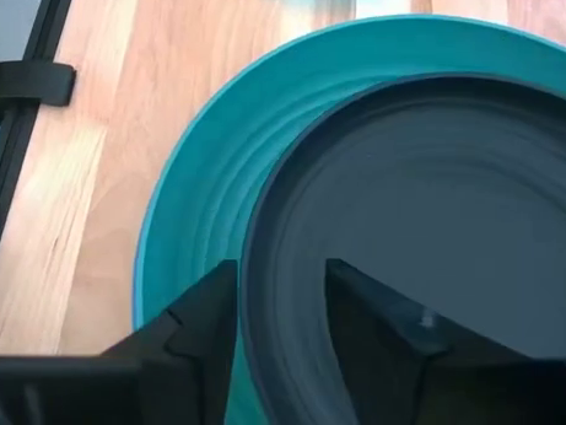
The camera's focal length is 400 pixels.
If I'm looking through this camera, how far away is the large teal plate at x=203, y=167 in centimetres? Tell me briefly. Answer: About 18.5cm from the camera.
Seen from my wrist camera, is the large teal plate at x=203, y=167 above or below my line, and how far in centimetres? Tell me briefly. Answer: Moving 0.8cm up aligns it.
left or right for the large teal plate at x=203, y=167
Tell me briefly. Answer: Left, I think.
